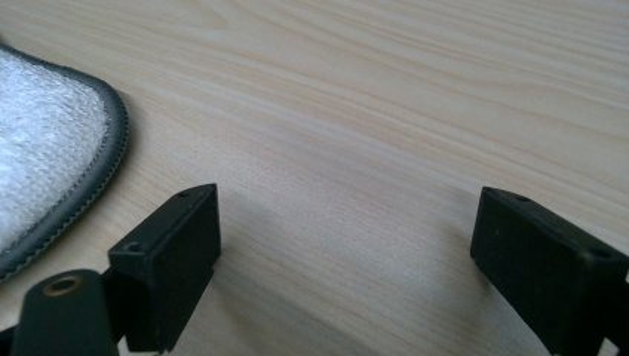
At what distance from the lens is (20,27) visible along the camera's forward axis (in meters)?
0.156

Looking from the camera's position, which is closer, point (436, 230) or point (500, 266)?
point (500, 266)

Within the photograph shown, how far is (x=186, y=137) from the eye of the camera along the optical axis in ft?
0.408

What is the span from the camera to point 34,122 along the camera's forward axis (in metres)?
0.122

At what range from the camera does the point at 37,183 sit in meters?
0.110

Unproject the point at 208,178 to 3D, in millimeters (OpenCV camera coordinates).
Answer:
(-38, 0, 116)

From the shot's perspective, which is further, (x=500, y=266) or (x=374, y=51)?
(x=374, y=51)

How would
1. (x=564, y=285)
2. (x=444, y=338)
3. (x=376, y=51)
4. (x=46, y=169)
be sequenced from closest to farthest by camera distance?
(x=564, y=285) < (x=444, y=338) < (x=46, y=169) < (x=376, y=51)

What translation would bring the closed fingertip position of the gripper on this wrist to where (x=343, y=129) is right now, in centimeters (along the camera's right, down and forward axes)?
(0.3, -2.5, 1.4)

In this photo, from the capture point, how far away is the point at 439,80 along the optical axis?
139 mm

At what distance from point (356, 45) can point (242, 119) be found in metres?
0.065

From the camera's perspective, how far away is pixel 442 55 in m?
0.146

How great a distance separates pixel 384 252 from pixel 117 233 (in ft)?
0.287

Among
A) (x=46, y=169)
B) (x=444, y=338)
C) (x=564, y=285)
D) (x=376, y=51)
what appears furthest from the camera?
(x=376, y=51)

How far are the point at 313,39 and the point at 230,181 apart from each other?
82 millimetres

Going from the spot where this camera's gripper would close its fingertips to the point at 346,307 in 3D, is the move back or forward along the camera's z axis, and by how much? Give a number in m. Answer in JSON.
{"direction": "back", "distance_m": 0.017}

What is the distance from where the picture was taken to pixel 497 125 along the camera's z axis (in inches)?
5.01

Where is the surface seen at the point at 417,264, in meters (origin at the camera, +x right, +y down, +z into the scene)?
(0.032, 0.027, 0.101)

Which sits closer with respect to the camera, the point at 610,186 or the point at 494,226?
the point at 494,226

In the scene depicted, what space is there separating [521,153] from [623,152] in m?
0.038

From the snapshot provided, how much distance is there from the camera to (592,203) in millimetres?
110

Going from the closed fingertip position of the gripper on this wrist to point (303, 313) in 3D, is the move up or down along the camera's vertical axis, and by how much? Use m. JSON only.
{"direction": "down", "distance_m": 0.033}

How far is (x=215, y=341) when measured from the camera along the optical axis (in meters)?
0.090

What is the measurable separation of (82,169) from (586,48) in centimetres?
21.9

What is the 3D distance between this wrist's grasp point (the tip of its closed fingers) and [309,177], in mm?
13

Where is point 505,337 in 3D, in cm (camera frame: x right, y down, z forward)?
(5.4, 4.5, 9.1)

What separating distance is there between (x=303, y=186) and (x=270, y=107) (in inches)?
1.52
